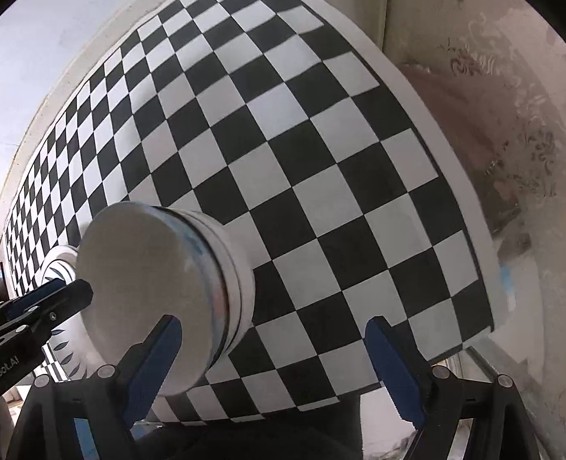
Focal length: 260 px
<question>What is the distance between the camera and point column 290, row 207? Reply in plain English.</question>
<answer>Depth: 0.183 m.</answer>
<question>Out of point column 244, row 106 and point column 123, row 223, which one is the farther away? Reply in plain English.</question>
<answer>Point column 244, row 106 is further away.</answer>
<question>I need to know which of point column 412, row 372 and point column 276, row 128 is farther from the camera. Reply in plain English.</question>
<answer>The farther one is point column 276, row 128.</answer>
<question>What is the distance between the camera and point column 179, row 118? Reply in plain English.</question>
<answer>About 0.207 m.</answer>
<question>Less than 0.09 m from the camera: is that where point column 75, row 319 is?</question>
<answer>No.</answer>
